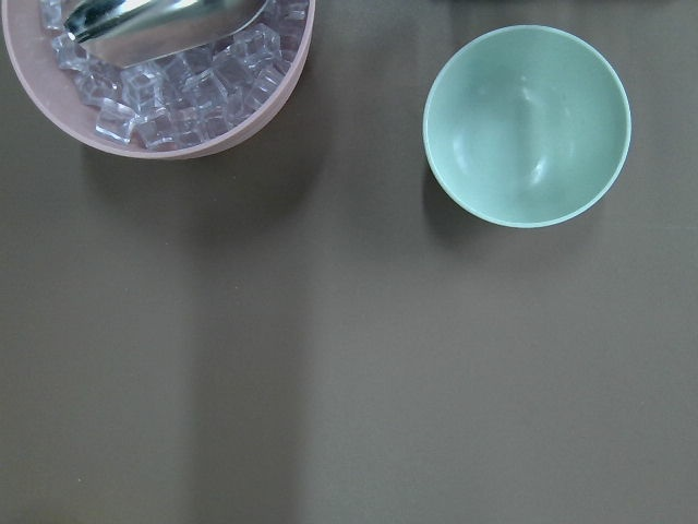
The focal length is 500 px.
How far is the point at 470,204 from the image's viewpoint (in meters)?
0.346

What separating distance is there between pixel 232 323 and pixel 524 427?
0.241 metres

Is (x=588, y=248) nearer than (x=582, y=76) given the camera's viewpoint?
No

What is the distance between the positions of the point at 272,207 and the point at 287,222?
17 mm

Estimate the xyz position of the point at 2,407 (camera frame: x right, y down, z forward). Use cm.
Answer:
(-28.5, 12.1, 41.2)

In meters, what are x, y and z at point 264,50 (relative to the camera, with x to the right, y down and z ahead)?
(-0.058, -0.141, 0.340)

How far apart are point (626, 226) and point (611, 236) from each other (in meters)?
0.014

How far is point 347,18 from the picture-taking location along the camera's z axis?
404 millimetres

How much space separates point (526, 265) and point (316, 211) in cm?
16.9

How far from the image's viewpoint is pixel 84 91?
1.159 feet

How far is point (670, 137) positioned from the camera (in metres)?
0.387

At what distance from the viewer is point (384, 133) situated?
40.0cm

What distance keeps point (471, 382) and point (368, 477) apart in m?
0.110

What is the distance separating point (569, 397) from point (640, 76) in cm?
25.4

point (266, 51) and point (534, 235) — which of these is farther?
point (534, 235)

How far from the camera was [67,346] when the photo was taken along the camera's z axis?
1.346ft

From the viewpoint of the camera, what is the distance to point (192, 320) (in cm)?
40.5

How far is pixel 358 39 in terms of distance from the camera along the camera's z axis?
40.4cm

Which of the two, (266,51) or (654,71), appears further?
(654,71)

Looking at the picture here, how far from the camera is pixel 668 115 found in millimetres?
387

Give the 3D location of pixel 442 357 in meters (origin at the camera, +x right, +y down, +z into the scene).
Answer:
(0.072, 0.076, 0.393)
